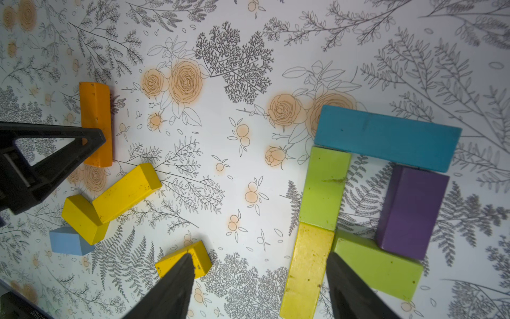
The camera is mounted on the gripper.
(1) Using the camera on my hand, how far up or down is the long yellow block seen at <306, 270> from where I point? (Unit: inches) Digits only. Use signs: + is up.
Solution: -2.3
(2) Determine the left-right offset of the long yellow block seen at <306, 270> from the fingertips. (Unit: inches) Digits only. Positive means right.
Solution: 1.6
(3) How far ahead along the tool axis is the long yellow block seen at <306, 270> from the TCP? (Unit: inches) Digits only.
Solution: 1.4
